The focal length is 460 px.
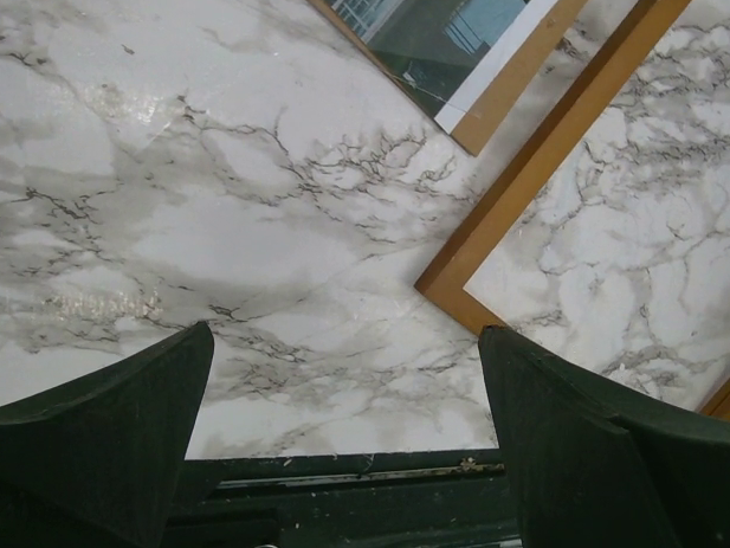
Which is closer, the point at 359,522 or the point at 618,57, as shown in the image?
the point at 618,57

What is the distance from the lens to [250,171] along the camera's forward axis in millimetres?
273

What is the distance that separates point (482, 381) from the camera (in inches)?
13.93

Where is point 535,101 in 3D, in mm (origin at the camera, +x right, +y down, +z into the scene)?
(118, -119, 319)

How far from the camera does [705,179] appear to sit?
1.249 ft

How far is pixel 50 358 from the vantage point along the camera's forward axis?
0.261 m

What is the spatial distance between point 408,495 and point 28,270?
0.297 meters

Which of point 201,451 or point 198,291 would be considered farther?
point 201,451

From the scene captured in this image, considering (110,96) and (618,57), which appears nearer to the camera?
(110,96)

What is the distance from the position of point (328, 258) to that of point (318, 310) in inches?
1.37

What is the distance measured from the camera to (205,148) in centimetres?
26.3

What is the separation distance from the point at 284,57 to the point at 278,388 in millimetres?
204

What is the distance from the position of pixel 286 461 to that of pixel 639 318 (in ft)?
1.020

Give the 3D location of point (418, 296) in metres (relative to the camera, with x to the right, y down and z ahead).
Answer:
(0.037, 0.016, 0.322)

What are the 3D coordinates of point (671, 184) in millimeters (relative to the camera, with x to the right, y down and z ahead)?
(249, -73, 371)

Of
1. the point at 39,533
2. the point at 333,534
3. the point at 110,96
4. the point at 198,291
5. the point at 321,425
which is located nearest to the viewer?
the point at 39,533

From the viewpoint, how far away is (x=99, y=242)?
0.257 m

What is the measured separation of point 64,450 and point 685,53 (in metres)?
0.447

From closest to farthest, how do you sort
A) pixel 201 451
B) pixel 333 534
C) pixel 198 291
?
pixel 198 291
pixel 201 451
pixel 333 534

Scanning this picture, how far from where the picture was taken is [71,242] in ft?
0.828

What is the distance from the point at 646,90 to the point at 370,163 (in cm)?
22.5

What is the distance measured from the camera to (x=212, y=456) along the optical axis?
0.988 feet

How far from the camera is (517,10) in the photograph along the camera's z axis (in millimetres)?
297
